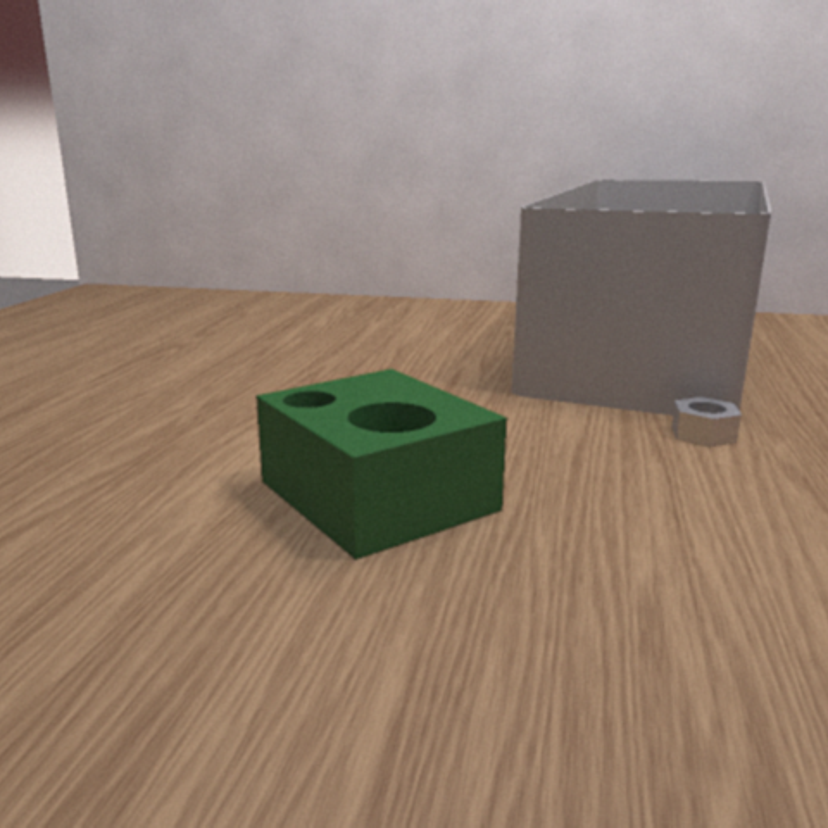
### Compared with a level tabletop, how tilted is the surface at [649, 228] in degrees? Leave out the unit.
90

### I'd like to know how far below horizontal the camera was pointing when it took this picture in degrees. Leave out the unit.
20

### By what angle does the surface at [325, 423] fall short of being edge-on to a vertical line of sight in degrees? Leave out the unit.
90

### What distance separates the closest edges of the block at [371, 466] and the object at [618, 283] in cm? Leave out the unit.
14.7

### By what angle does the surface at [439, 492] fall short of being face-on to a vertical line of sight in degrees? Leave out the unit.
90

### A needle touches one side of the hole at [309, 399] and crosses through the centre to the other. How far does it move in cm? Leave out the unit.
3.1

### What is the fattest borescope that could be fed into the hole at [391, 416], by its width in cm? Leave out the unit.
4.8

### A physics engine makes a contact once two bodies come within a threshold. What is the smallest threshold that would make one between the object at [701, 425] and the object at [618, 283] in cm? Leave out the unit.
1.2

